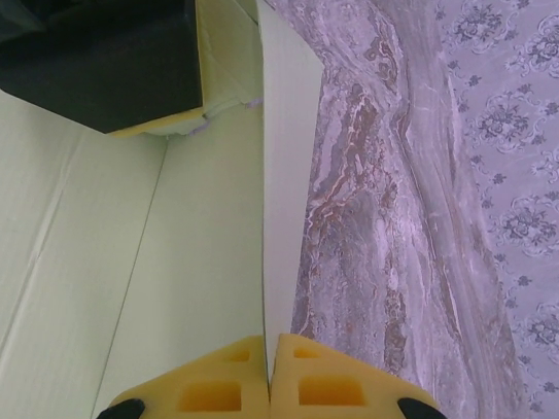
**From where this photo was taken, how far away is the spot at pixel (x=232, y=126)? Tell me briefly.**
Roughly 15.0 cm from the viewpoint.

**Tell me how far into the scene the spot at pixel (x=443, y=133) sits, measured from the camera. Tell me briefly.**
Maybe 42.2 cm.

**Find the real distance, not the image one, between the spot at pixel (x=148, y=56) and the spot at pixel (x=520, y=224). Tell me briefly.**
The distance is about 46.1 cm.

**What's the range from the camera to the spot at pixel (x=316, y=250)? Tell me briefly.**
It's about 26.9 cm away.

**Could you estimate how far the spot at pixel (x=520, y=224) is from the camera? Tell me briefly.**
Somewhere near 44.7 cm.

**Which of the spot at pixel (x=449, y=359) or the spot at pixel (x=148, y=56) is the shorter distance from the camera? Tell me briefly.**
Closer: the spot at pixel (x=148, y=56)

**From the camera, how far is the spot at pixel (x=447, y=352)? Tell me briefly.**
Depth: 35.2 cm.

